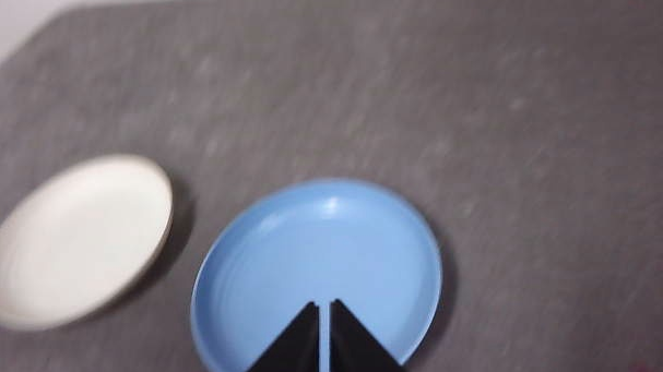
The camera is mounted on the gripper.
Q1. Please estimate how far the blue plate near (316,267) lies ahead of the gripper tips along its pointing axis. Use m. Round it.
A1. Along where the gripper points, the separation between its tips and the blue plate near (316,267) is 0.26 m.

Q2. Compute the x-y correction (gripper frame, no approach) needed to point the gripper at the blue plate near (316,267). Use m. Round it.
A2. To center the blue plate near (316,267) on the tool axis, the gripper moves 0.01 m to the left and 0.13 m down.

